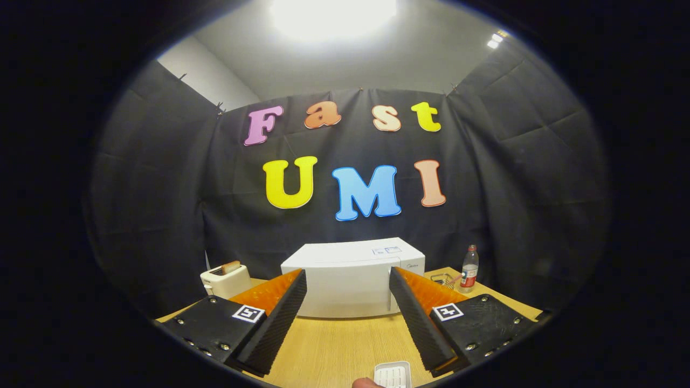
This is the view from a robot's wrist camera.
- range to the surface at (353, 160) (cm): 92
- range to the surface at (261, 199) (cm): 87
- range to the surface at (469, 274) (cm): 45
- range to the surface at (341, 252) (cm): 55
- range to the surface at (391, 168) (cm): 92
- range to the surface at (468, 261) (cm): 47
